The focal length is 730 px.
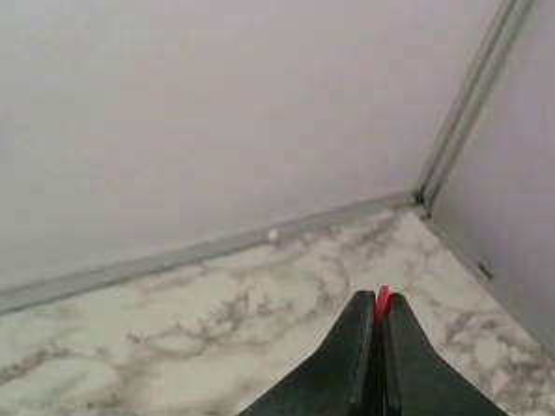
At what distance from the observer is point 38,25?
62.5 centimetres

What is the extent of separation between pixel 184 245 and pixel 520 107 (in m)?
0.484

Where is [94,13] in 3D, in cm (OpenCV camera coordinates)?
(-15.1, -16.4, 64.4)

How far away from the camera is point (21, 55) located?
63.8 centimetres

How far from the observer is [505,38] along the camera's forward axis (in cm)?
95.1

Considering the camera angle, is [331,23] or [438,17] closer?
[331,23]

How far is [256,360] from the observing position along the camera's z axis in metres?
0.806

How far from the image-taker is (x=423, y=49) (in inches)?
35.90

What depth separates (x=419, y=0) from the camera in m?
0.846

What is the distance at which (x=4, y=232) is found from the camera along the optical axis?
0.761 m

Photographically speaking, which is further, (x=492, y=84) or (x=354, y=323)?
(x=492, y=84)

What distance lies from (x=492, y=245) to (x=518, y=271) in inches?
2.26

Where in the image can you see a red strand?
(384, 299)

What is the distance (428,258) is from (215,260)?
298 mm

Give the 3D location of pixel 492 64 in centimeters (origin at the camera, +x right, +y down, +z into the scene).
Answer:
(29.5, -19.8, 97.6)

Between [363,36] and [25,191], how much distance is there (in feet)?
1.294

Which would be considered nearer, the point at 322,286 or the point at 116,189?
the point at 116,189

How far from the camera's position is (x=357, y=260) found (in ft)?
3.171
